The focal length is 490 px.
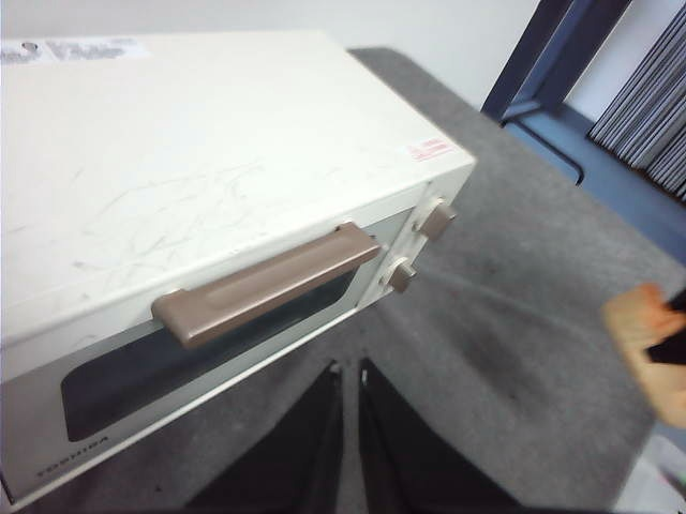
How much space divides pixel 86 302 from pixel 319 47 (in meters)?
0.334

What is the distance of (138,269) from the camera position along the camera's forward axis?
0.219m

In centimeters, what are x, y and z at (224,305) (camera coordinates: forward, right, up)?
(23.5, -6.1, -2.3)

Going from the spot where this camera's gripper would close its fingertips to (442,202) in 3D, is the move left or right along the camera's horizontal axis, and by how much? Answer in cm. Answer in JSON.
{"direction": "right", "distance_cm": 7.4}

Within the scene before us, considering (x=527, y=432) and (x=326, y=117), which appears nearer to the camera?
(x=326, y=117)

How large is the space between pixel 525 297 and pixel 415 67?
64.4cm

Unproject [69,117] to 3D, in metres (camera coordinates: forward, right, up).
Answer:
(0.273, -0.157, 0.078)

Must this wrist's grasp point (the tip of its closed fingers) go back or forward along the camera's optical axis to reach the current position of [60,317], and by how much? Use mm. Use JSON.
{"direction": "forward", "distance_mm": 71}

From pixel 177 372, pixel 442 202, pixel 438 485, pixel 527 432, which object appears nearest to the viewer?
pixel 438 485

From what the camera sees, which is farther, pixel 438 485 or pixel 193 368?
pixel 193 368

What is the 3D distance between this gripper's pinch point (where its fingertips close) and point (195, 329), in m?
0.121

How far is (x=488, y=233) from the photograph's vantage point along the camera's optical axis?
27.54 inches

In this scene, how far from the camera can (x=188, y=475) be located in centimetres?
35.6

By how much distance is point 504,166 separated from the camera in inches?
34.07

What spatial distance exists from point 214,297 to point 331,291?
0.171m

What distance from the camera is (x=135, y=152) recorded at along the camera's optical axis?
269 millimetres

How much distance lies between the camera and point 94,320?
0.686 ft

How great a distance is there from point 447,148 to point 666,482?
1.367 ft

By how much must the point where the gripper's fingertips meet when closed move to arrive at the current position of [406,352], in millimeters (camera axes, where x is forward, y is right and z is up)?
(380, 57, -69)

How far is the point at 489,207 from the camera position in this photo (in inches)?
29.60

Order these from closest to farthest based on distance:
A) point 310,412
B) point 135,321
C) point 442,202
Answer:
point 310,412
point 135,321
point 442,202

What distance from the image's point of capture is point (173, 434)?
0.372 metres

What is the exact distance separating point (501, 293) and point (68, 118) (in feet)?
1.662

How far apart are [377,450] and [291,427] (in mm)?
16

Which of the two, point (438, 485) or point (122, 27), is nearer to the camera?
point (438, 485)

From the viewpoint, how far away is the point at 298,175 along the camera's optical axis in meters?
0.304

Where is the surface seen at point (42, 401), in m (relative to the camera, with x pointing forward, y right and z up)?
(0.227, -0.144, -0.067)
